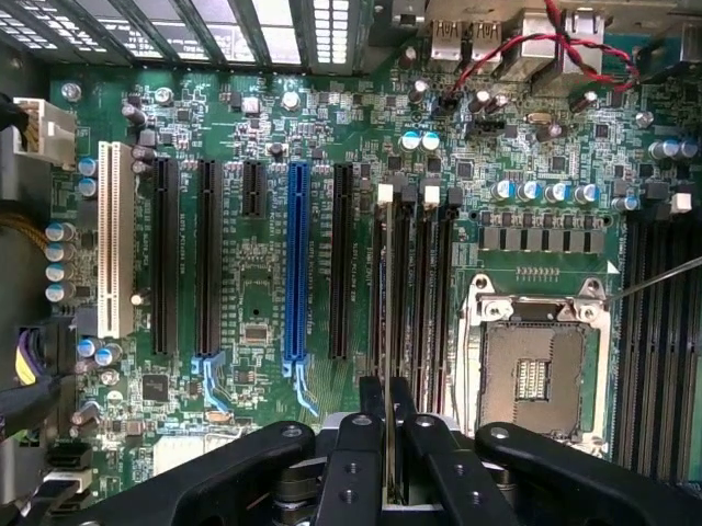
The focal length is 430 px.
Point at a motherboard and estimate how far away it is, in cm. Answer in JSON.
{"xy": [252, 143], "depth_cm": 20.2}
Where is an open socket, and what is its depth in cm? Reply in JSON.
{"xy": [532, 373], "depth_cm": 21.1}
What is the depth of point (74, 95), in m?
0.195
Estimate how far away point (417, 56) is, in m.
0.201
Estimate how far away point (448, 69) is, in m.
0.198
